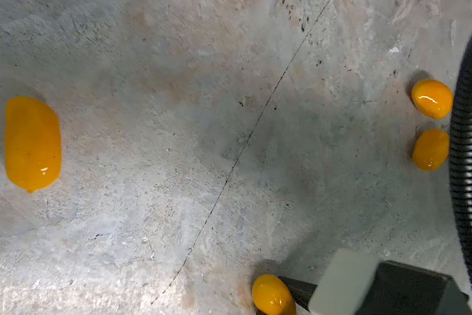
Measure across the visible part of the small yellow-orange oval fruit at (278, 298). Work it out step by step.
Actual size ≈ 3.2 cm
Endpoints: (252, 285), (296, 308)
Size in pixels = √((296 − 252)² + (308 − 285)²) = 50 px
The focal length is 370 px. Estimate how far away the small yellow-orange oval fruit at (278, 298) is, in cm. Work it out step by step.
Depth = focal length × actual size ÷ size in pixels = 370 × 3.2 ÷ 50 = 23.7 cm
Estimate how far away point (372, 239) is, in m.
0.304
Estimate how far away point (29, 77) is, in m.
0.174
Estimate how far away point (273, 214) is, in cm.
25.2
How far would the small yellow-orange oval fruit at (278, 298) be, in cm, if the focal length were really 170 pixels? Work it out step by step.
Depth = focal length × actual size ÷ size in pixels = 170 × 3.2 ÷ 50 = 10.9 cm
